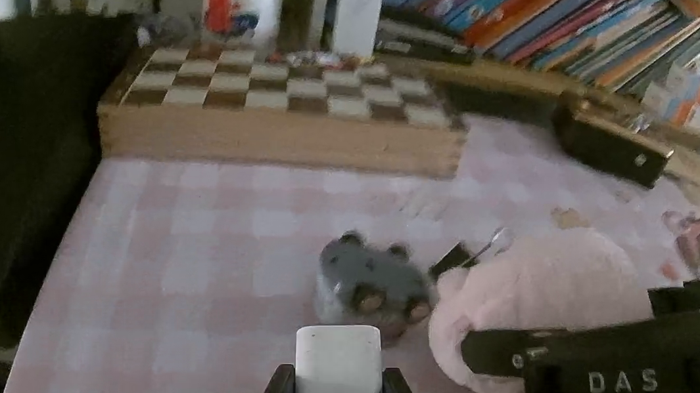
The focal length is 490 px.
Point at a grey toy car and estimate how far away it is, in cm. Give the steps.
Pixel: (374, 286)
Opposite edges: (317, 274), (430, 304)
Size in the image = sqrt((430 - 317)**2 + (304 - 274)**2) = 117 px
Actual size ~ 5.6 cm
Depth = focal length * actual size / size in the image = 490 * 5.6 / 117 = 23.5 cm
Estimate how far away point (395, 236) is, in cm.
33.0
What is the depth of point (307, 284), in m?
0.286
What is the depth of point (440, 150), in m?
0.379
